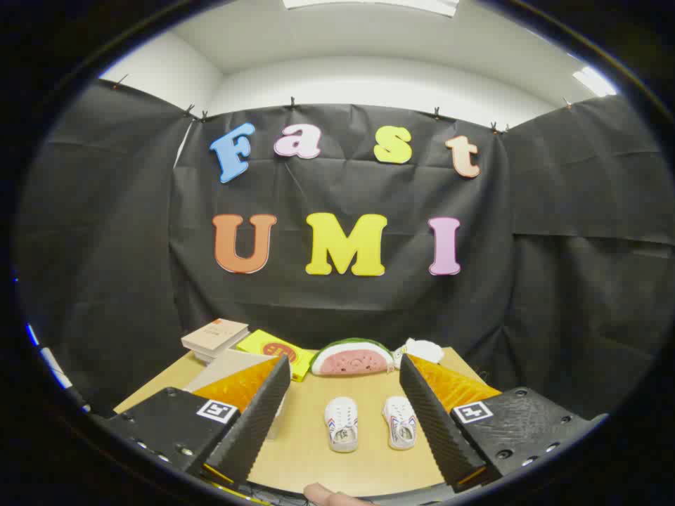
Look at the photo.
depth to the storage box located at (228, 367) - 479mm
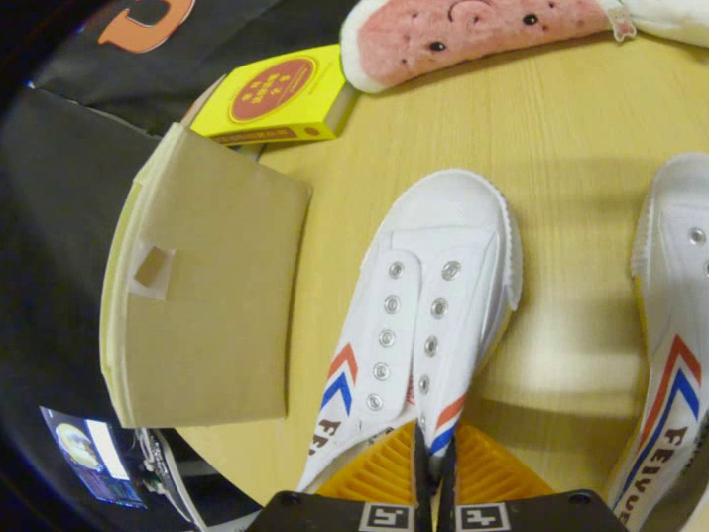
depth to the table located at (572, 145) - 158mm
